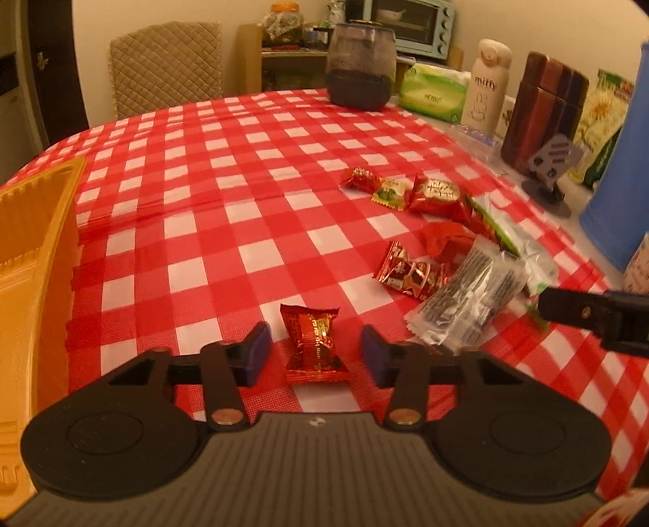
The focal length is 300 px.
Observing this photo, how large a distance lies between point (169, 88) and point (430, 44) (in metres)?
1.11

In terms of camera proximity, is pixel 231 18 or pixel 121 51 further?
pixel 231 18

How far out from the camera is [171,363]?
84 millimetres

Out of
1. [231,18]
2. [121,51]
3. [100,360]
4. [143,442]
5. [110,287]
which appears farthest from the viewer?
[231,18]

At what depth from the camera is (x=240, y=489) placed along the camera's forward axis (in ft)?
0.13

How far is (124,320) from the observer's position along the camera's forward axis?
0.555 feet

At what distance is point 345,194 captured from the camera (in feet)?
0.94

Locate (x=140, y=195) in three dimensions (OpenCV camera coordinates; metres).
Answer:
(-0.182, -0.062, 0.271)

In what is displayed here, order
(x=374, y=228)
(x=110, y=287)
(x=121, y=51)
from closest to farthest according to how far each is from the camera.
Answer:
(x=110, y=287), (x=374, y=228), (x=121, y=51)

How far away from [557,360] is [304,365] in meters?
0.18

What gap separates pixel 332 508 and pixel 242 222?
0.752 feet

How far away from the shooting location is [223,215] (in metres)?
0.25

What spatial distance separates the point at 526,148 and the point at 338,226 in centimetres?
36.3

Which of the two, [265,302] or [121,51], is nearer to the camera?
[265,302]

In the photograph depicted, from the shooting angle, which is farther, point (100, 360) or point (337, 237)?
point (337, 237)

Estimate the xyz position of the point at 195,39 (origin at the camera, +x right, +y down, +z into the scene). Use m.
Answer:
(-0.440, -0.790, 0.829)

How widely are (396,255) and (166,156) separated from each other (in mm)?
306

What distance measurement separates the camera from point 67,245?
17.3 cm

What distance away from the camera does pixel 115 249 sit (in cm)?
21.3

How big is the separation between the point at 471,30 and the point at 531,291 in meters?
1.35

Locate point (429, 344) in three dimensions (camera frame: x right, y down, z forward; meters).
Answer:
(0.068, 0.053, 0.166)

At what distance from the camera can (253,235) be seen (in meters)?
0.23

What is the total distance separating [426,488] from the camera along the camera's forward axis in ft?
0.12
